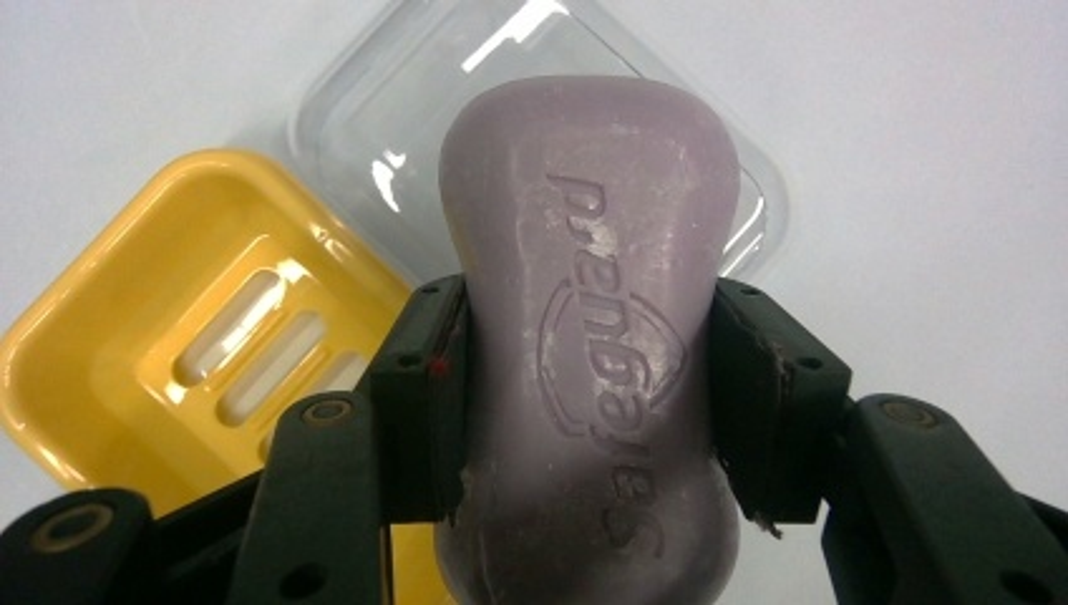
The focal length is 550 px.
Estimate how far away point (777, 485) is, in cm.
6.9
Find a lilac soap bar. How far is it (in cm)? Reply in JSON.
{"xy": [590, 160], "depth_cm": 7.0}
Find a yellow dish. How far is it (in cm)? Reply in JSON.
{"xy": [217, 313], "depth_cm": 15.9}
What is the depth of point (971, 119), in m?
0.172
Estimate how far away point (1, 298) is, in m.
0.169
